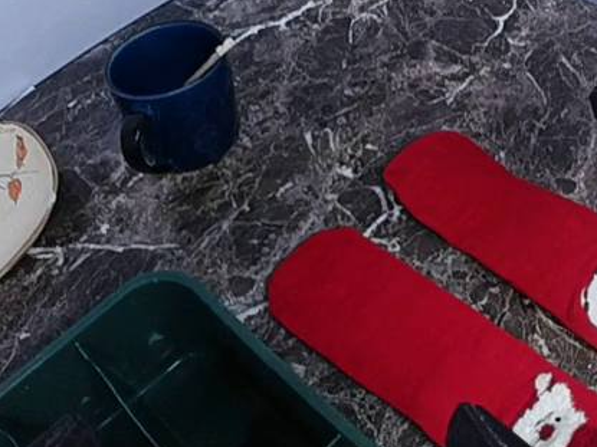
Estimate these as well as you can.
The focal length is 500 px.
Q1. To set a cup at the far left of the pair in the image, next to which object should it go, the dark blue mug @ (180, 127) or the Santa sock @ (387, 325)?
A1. The dark blue mug.

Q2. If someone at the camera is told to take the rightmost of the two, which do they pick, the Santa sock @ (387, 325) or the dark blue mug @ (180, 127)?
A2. The Santa sock.

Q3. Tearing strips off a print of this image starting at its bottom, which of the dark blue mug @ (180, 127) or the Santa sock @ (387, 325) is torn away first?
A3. The Santa sock.

